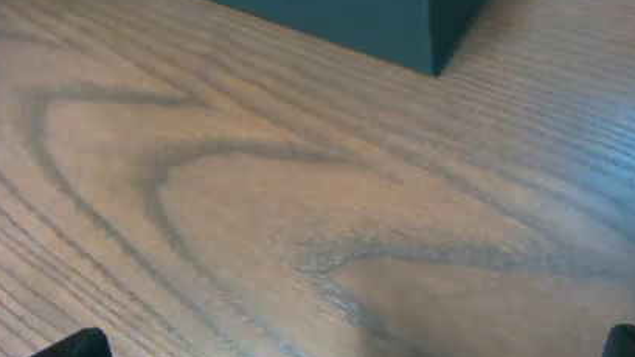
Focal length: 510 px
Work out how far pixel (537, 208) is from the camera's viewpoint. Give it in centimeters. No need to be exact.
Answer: About 19 centimeters
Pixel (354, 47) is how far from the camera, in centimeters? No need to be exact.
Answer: About 25 centimeters
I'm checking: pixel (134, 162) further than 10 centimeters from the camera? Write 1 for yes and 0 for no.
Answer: 1
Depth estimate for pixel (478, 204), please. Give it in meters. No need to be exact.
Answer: About 0.20 meters
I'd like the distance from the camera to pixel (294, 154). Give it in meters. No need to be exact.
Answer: About 0.23 meters
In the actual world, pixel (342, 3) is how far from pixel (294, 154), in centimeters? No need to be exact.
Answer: About 7 centimeters
